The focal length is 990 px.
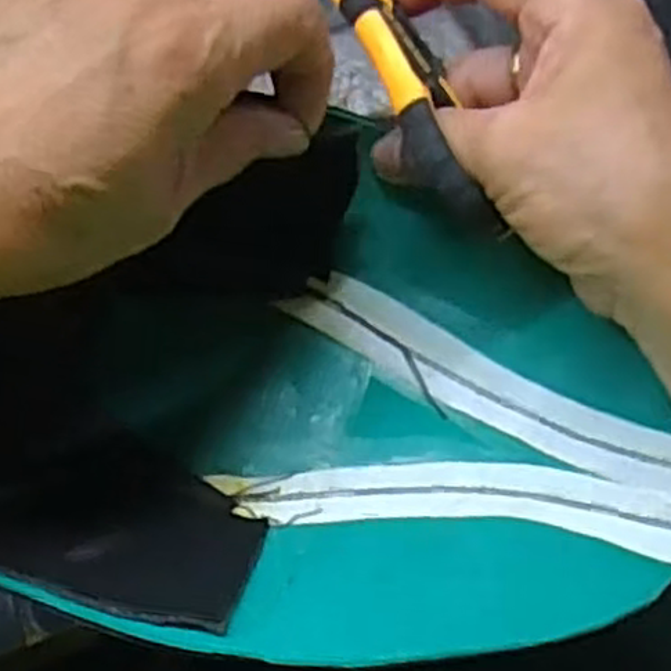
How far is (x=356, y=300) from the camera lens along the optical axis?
0.333 m

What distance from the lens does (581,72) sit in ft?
0.894

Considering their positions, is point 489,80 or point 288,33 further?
point 489,80

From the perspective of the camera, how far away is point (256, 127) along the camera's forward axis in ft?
0.928

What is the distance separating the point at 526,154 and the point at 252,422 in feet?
0.396

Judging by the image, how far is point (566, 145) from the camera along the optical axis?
265mm

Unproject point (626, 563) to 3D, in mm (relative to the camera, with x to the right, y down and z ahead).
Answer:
(86, 67, 292)

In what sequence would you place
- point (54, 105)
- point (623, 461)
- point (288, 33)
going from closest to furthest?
point (54, 105) < point (288, 33) < point (623, 461)

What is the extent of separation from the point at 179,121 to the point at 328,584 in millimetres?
134

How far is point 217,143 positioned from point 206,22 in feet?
0.127

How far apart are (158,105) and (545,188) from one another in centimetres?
10.3

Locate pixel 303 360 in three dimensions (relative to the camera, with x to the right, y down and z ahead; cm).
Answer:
(-1.1, 0.9, 33.2)

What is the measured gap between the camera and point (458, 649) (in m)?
0.273

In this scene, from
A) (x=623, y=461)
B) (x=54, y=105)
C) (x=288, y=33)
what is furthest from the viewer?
(x=623, y=461)

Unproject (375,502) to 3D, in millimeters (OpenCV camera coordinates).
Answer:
(12, 51, 302)

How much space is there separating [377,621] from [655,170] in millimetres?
141

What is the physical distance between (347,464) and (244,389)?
0.148ft

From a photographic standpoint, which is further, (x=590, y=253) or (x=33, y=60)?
(x=590, y=253)

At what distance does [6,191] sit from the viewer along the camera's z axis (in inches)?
8.83

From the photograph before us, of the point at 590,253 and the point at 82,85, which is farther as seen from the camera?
the point at 590,253

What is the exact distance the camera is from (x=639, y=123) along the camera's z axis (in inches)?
10.35

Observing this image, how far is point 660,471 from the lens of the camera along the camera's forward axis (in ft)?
0.994

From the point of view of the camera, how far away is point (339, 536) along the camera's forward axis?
29.4 cm
